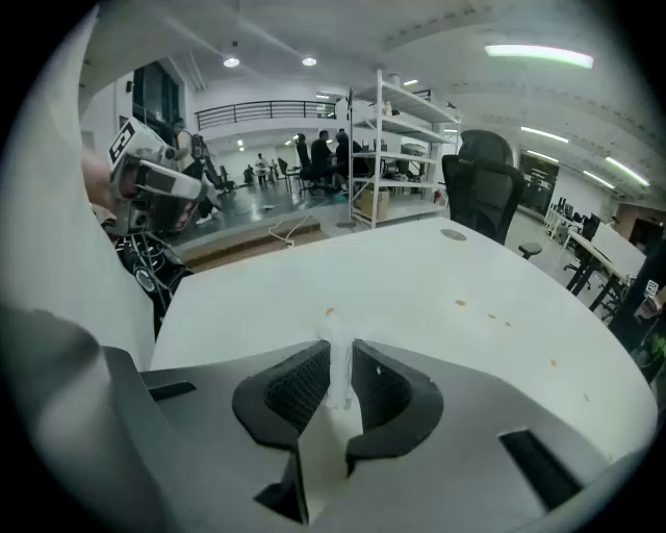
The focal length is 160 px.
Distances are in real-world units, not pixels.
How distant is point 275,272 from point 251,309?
0.214 feet

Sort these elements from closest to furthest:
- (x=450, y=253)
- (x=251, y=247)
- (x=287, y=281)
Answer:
(x=287, y=281), (x=450, y=253), (x=251, y=247)

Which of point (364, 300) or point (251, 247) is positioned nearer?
point (364, 300)

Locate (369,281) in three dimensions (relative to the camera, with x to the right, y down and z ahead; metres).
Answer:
(0.036, 0.020, 0.188)

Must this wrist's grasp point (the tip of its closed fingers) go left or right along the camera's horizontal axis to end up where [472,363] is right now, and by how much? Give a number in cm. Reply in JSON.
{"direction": "right", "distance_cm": 11.5}

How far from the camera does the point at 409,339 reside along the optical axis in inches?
4.89

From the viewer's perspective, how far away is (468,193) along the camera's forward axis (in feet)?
2.00

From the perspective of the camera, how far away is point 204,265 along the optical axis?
1.42m

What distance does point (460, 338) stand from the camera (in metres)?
0.12

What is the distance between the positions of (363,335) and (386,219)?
224.5 cm

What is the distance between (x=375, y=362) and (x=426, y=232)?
30.1 cm

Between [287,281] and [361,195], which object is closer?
[287,281]

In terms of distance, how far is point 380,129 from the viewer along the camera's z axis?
1417mm

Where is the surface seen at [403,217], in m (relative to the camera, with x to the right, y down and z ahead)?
(0.984, -0.745, 2.296)

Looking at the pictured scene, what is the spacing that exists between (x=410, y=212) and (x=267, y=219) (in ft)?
7.43

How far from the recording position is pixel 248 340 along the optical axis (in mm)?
124

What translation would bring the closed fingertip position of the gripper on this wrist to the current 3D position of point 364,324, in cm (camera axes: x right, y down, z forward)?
(3.0, 0.2, 3.4)

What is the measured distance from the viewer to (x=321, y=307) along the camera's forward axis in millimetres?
157

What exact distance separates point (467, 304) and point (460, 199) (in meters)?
0.83

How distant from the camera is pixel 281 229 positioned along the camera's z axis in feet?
6.06

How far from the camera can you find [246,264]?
220mm

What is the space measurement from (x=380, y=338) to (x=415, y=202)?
343.2cm

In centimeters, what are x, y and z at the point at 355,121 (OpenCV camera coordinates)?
(20.8, -193.7, 167.9)

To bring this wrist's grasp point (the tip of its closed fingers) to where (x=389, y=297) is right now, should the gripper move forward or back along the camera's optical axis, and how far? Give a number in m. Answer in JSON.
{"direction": "forward", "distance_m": 0.060}

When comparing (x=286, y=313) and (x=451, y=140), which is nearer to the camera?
(x=286, y=313)

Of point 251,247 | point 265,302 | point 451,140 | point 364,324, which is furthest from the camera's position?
point 451,140

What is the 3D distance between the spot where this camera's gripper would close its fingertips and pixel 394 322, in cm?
6.8
